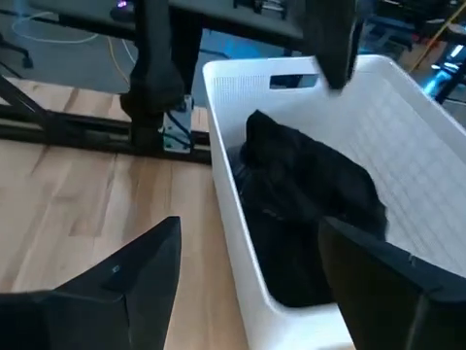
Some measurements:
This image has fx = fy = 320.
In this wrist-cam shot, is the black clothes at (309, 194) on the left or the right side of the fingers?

right

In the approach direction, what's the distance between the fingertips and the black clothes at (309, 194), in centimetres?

25.7 cm

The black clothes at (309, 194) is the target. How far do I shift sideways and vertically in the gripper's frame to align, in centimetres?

right by 9.1 cm and down by 10.1 cm

